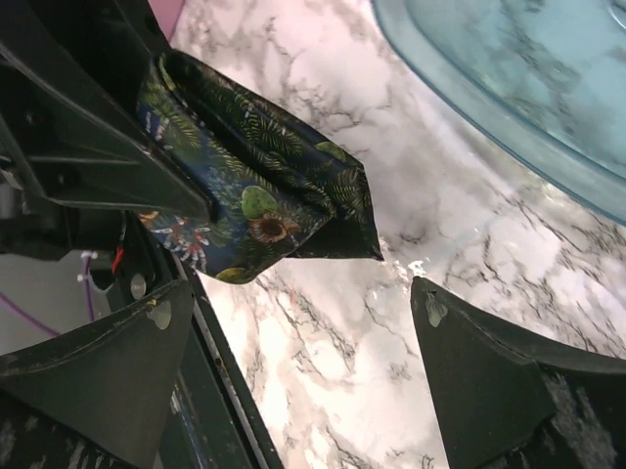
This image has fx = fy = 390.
Between pixel (559, 115) and pixel (439, 370), the one lying at greater depth is pixel (559, 115).
Measured from the camera, pixel (175, 337) is 12.9 centimetres away.
In camera coordinates, pixel (22, 385) has a depth of 6.3 centimetres.
Between pixel (536, 220) and pixel (182, 124), the one closer to the camera is pixel (182, 124).
The distance from the camera to pixel (233, 115) is 16.5 centimetres.
Going straight from pixel (182, 124) to pixel (536, 220) covers 20.1 centimetres.
The vector from pixel (175, 337) to pixel (233, 115) has a length of 9.4 centimetres.
The distance of pixel (22, 385) from pixel (559, 115) is about 26.5 centimetres.
